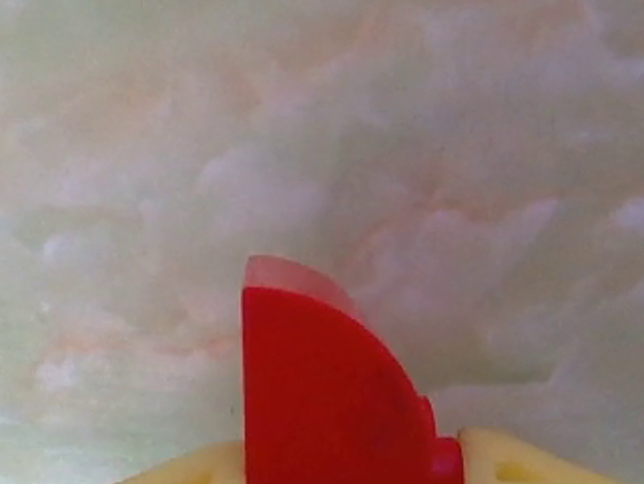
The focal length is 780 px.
**Taking 2 inches as the threshold, is the point at [412, 143] beyond it from the camera? True or false?**
True

**From the camera, how far is the point at [562, 87]?**
4.9 inches

**How far off is the point at [199, 7] from whoever took this picture?**
4.9 inches

**Checking: how far is the point at [297, 268] from my camera right now?**
4.2 inches

**The point at [436, 137] is how far from the point at [562, 87]?**
0.9 inches

**please estimate depth for the point at [436, 137]**
4.9 inches

**Distance of the point at [273, 157] relative to the point at [297, 268]?**
1.0 inches

**At what distance from the camera does the point at [273, 157] appear?**
4.9 inches

